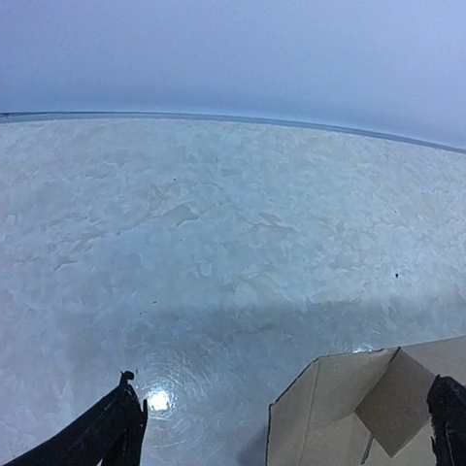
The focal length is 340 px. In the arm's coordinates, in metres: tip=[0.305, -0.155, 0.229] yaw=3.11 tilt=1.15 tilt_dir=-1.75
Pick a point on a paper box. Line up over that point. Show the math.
Paper box: at (353, 410)
Where the gripper would land: (206, 442)
Offset right in the image ≈ 0.091 m
Offset up in the image ≈ 0.018 m
Image right, in the arm's axes = (cos(yaw), sin(yaw)) = (cos(3.11), sin(3.11)) = (-1.000, 0.032)
Image up, in the arm's axes = (-sin(yaw), cos(yaw)) = (-0.032, -1.000)
Move = offset right * image right + offset up * image up = 0.091 * (-1.000, 0.032) + 0.018 * (-0.032, -1.000) = (-0.092, -0.015) m
Goal = tip + move = (0.305, -0.155) + (-0.092, -0.015) = (0.213, -0.170) m
Distance to move = sqrt((-0.092)^2 + (-0.015)^2) = 0.093 m
Lined up before the move (within 0.02 m)? 0.093 >= 0.02, so no
